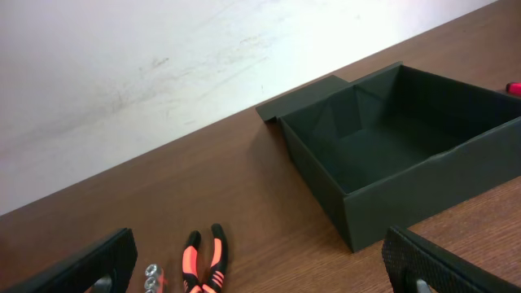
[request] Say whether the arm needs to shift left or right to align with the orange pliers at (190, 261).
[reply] left
